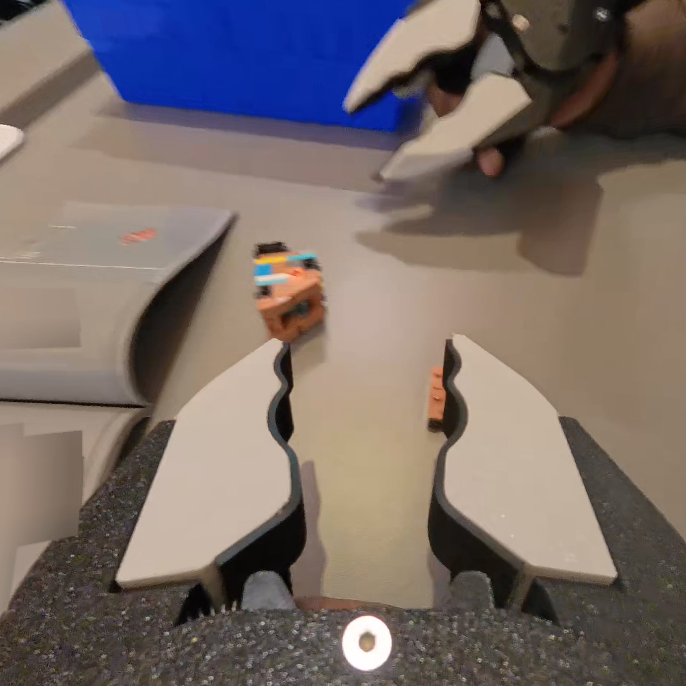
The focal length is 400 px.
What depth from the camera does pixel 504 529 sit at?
0.063 metres

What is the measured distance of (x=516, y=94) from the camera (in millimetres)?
237

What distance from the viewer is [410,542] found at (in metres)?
0.164

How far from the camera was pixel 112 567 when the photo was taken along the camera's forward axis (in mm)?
63

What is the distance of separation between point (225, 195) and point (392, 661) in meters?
0.328

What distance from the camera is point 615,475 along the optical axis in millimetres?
72

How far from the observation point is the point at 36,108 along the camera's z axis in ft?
1.376

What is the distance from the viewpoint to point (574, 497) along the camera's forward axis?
0.068 m

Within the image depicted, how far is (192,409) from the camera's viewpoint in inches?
3.78

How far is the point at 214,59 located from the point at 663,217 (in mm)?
373

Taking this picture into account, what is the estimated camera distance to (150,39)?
360 mm

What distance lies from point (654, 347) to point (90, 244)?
0.343m

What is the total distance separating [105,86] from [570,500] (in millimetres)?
544

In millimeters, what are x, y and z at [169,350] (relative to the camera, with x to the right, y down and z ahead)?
(-97, 7, 236)

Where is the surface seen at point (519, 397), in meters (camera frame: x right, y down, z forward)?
(0.044, 0.014, 0.094)

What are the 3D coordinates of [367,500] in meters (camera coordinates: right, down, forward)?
(0.012, 0.073, 0.177)
